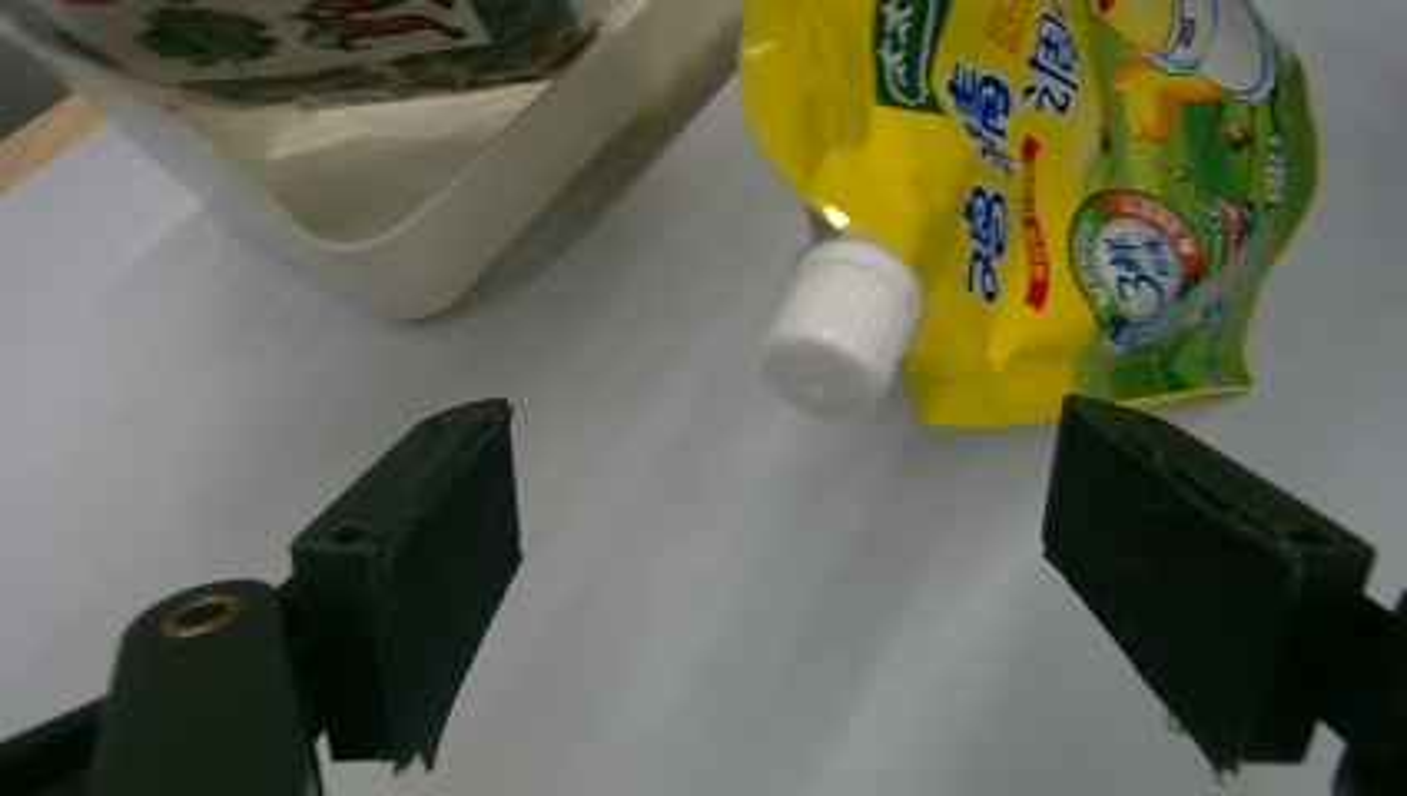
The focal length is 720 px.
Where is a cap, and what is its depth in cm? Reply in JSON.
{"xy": [844, 326], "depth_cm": 10.1}
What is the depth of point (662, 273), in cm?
25.4
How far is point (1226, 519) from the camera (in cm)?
7.0
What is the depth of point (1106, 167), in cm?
16.6
